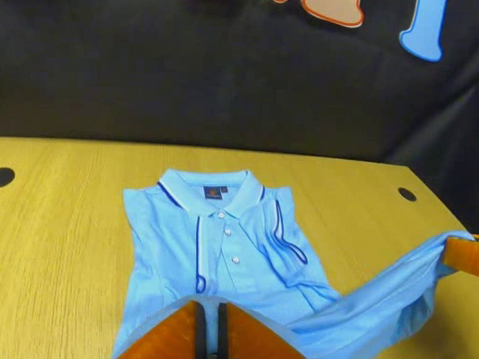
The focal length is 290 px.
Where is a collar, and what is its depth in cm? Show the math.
Location: (178, 181)
Edges: (165, 192), (263, 194)
Size in the image = √((263 - 165)² + (194 - 192)²) = 98 px
Physical size ≈ 15.1 cm
Depth = focal length · physical size / size in the image = 290 · 15.1 / 98 = 44.7 cm
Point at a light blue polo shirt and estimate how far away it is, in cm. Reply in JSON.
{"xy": [223, 249], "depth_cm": 35.8}
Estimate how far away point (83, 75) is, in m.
0.403
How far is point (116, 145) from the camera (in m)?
0.527
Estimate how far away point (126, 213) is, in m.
0.387
